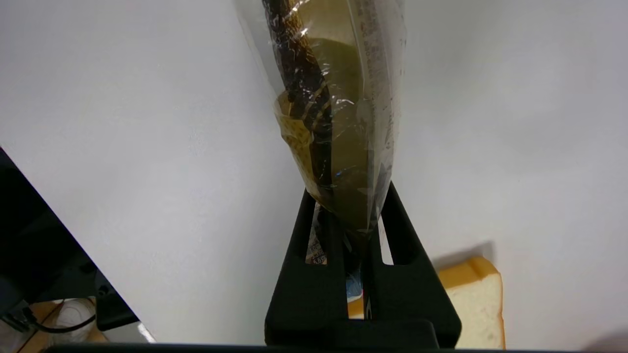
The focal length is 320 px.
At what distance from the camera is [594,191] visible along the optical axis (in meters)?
0.209

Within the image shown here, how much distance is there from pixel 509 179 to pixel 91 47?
0.813ft

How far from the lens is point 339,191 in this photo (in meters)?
0.084

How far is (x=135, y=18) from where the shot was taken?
0.154m

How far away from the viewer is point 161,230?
0.201 m

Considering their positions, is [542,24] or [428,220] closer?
[542,24]

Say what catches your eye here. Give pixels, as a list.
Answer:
- chocolate pack (331, 117)

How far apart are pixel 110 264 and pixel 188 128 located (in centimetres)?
11.2

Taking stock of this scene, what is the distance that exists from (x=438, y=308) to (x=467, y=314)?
173 mm

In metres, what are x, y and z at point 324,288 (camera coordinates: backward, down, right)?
(-0.074, 0.025, 0.002)

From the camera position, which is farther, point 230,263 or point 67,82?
point 230,263

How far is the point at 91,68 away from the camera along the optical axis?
0.162 meters

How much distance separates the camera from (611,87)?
182 millimetres

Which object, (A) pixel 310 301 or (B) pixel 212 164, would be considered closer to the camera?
(A) pixel 310 301

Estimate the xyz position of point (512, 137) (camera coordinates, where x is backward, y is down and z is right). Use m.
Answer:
(-0.190, -0.025, 0.118)

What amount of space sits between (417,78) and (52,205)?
22.7 cm

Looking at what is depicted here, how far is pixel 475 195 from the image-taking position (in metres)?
0.203

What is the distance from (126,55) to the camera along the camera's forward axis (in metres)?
0.160
